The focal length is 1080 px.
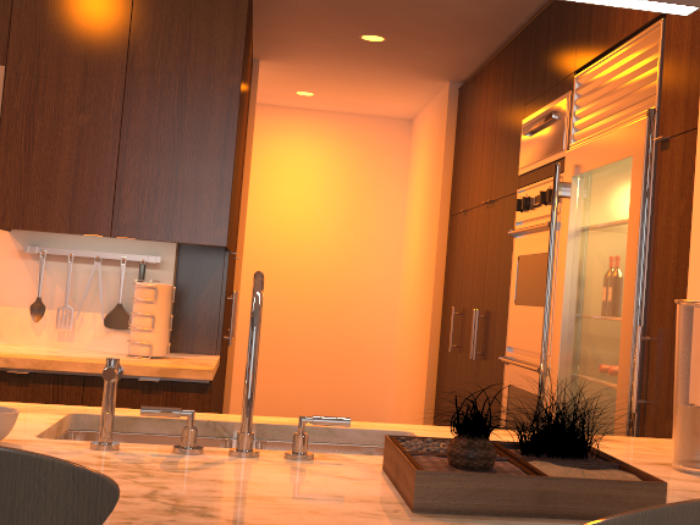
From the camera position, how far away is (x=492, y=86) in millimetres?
5656

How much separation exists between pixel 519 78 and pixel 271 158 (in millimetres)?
3446

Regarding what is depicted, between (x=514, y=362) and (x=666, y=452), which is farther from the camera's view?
(x=514, y=362)

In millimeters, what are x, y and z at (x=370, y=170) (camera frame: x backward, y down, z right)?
(-8266, -703, 161)

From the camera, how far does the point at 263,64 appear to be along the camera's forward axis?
671cm

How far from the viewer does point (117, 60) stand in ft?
14.2

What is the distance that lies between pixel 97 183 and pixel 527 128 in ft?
5.92

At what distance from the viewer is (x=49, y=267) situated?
458 centimetres

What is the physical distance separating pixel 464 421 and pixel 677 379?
0.71m

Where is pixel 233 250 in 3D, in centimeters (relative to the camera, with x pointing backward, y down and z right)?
(-575, -6, -60)

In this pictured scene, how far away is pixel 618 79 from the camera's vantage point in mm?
3584

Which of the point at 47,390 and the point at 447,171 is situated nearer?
the point at 47,390

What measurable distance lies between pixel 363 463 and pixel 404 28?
3.83 meters

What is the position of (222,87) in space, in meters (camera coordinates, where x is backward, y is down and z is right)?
(-4.35, -0.70, -0.50)

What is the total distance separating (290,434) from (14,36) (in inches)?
97.0

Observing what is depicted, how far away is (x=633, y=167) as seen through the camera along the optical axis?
3.29 m

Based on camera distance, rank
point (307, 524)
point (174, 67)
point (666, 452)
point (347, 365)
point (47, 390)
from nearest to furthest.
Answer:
point (307, 524) → point (666, 452) → point (47, 390) → point (174, 67) → point (347, 365)

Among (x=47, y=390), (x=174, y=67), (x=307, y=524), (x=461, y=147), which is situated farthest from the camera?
(x=461, y=147)

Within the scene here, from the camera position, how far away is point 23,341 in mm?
4564

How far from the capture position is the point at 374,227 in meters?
8.25

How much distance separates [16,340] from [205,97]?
127 cm

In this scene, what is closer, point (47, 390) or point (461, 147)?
point (47, 390)

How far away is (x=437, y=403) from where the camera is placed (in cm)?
652
